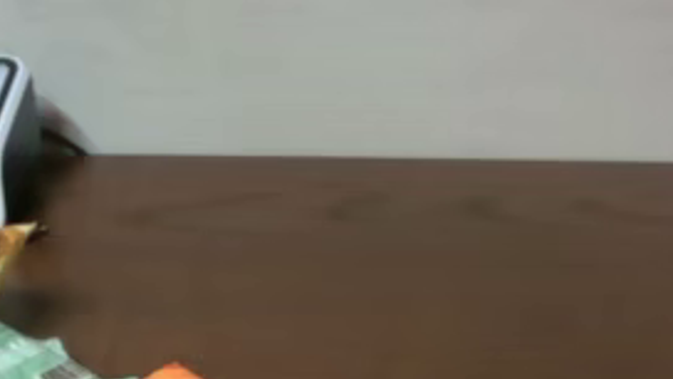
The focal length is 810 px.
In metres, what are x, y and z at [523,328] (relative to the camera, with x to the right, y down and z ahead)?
(0.094, 0.071, 0.418)

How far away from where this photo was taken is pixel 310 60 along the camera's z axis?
59.4cm

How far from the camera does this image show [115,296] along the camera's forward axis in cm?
43.2

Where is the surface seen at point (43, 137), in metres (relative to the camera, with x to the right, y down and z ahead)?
(-0.229, -0.041, 0.611)

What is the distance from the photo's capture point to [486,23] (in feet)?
1.93

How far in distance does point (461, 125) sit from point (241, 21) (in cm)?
17.8

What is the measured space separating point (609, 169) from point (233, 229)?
277 millimetres

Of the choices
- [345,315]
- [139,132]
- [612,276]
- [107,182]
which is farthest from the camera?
[139,132]

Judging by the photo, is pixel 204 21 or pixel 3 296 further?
pixel 204 21

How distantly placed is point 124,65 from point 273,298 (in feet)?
0.81

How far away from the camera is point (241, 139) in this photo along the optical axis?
2.021 feet

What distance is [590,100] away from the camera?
610 millimetres

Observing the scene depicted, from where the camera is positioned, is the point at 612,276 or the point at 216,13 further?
the point at 216,13

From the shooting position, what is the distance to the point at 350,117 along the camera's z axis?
61.2cm

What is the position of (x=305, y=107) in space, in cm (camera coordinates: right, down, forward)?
(-2.5, -5.9, 60.7)

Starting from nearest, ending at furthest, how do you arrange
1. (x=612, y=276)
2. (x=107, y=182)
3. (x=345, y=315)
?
1. (x=345, y=315)
2. (x=612, y=276)
3. (x=107, y=182)

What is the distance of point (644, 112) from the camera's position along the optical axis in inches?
24.16

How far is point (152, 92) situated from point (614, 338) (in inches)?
14.34

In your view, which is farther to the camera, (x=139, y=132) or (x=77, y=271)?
(x=139, y=132)

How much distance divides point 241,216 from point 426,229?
0.12 meters

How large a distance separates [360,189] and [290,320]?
16.4 centimetres

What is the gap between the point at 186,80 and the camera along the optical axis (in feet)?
1.96

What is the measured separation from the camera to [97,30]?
581 millimetres
